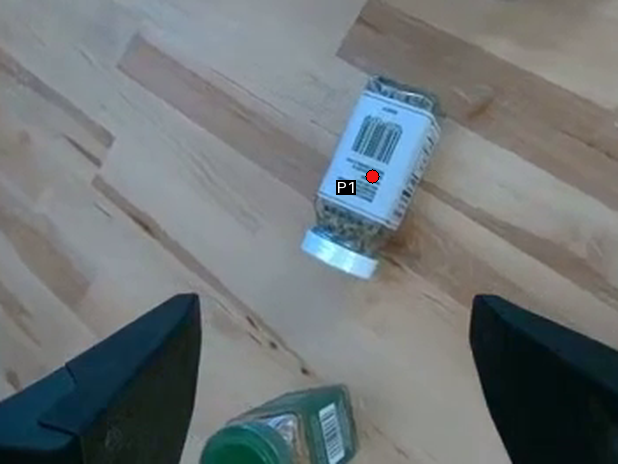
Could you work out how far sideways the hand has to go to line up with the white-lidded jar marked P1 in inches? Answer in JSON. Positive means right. {"right_in": 1.4}
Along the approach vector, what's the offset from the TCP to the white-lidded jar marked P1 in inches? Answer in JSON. {"answer_in": 7.9}
